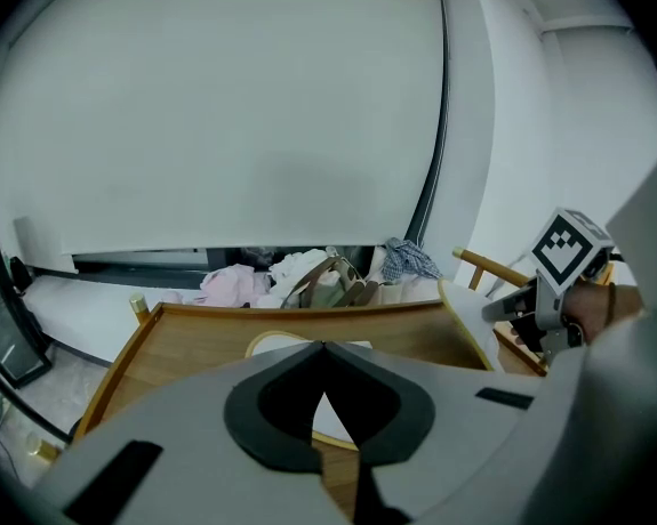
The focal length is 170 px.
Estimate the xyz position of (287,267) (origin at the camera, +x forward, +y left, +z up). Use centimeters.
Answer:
(59.9, 14.6, -1.9)

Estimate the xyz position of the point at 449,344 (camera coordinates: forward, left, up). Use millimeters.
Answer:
(262, -221, -149)

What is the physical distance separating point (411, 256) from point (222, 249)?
731mm

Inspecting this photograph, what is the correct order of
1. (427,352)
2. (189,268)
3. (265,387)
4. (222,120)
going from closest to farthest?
(265,387) → (427,352) → (222,120) → (189,268)

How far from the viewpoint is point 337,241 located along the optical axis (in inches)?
28.36

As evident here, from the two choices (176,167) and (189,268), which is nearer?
(176,167)

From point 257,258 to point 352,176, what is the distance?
1.964 ft

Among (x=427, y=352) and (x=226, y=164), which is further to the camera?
(x=226, y=164)

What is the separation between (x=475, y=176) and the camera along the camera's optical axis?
0.491m

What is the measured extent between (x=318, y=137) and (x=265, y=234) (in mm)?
385

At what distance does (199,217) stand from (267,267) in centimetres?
42.5

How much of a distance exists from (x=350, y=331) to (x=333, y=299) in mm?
264

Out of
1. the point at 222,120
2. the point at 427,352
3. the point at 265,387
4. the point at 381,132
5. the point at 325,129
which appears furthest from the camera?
the point at 381,132

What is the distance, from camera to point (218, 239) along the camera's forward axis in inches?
21.49

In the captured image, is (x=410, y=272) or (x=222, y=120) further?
(x=410, y=272)

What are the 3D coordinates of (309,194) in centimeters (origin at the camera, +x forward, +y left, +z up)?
(58.4, 6.8, 24.2)

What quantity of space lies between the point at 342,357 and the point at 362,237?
0.705 meters

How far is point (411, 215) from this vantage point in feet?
2.566

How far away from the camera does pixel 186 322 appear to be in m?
0.209

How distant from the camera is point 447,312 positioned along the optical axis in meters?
0.349

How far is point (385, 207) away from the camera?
711 millimetres

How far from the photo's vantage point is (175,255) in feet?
2.448

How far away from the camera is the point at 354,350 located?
3.62 inches
